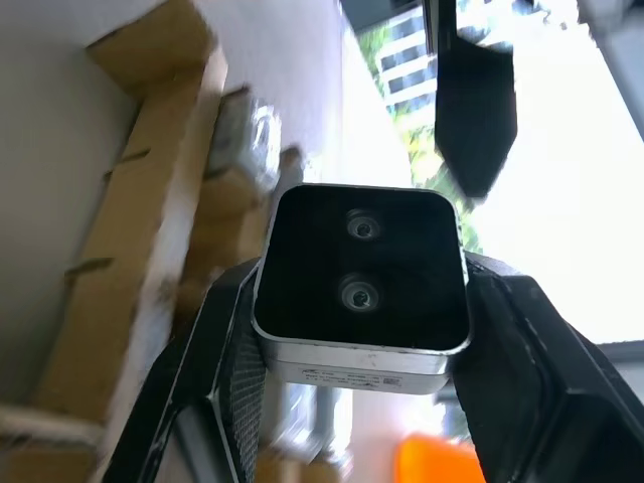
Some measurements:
> Depth estimate for the spot at pixel (397, 216), please.
9.0 cm
> I want to know how far the spot at pixel (397, 216) is from the spot at pixel (516, 288).
2.9 cm
> From where this photo was taken, how far away is the spot at pixel (208, 341)?
6.5 cm
> Can you measure the spot at pixel (208, 341) to the spot at pixel (403, 375)?
4.0 cm
> Please identify which of the spot at pixel (394, 452) and the spot at pixel (516, 288) is nearest the camera.
the spot at pixel (516, 288)
> Any idea how far the spot at pixel (430, 313) is from the spot at pixel (394, 452)?
36.9 cm
> What's the z-distance of the spot at pixel (391, 202) from the camera?
9.3 cm
